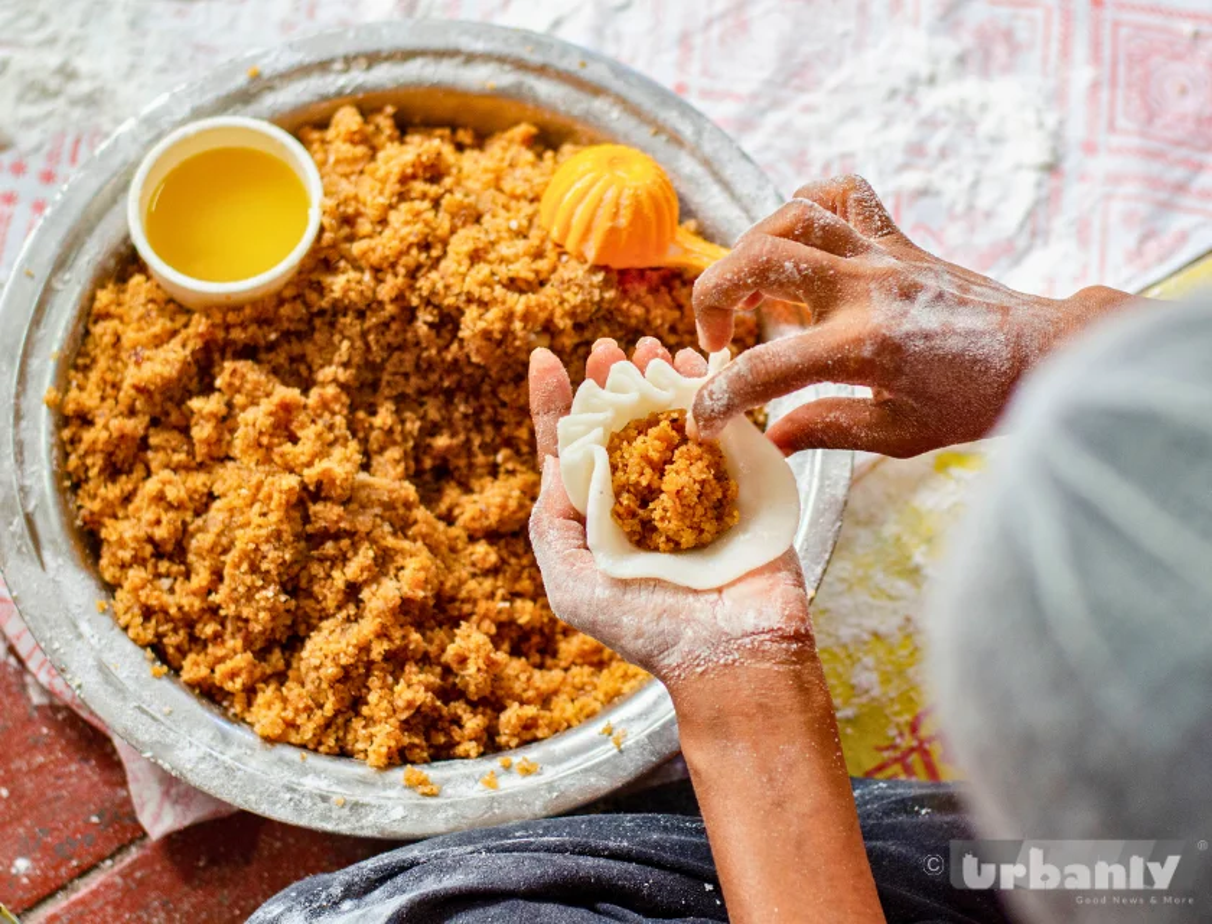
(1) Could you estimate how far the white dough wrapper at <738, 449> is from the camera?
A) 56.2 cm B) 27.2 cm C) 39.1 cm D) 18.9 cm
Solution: A) 56.2 cm
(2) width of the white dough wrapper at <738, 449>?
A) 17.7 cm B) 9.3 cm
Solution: B) 9.3 cm
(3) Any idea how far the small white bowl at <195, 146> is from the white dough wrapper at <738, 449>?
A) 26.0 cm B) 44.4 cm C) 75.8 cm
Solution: A) 26.0 cm
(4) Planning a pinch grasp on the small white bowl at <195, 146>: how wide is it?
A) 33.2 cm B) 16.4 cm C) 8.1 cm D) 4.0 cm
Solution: C) 8.1 cm
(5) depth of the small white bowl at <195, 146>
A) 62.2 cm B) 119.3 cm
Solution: A) 62.2 cm
